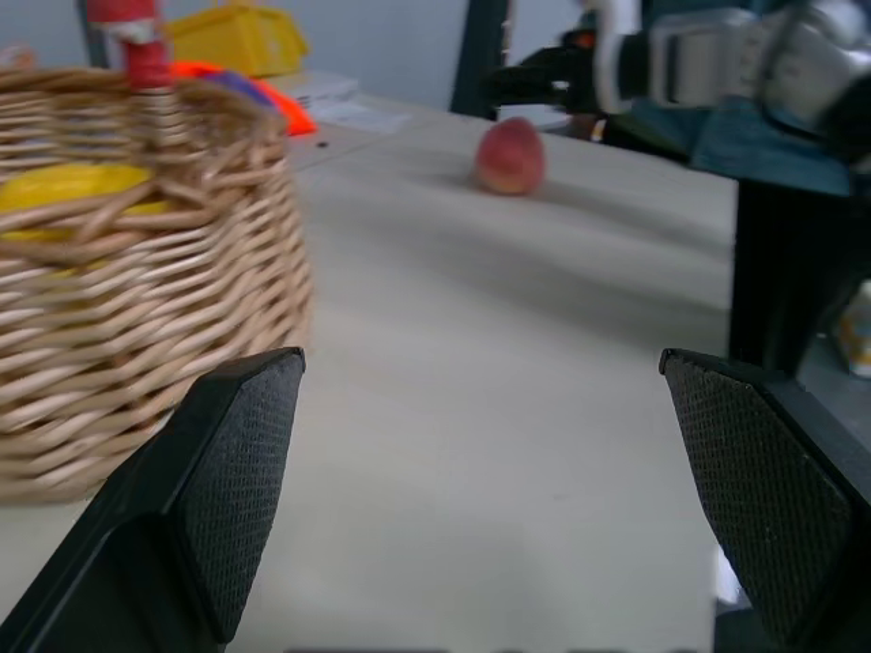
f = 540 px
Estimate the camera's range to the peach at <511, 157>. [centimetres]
48.7 centimetres
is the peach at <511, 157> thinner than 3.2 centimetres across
no
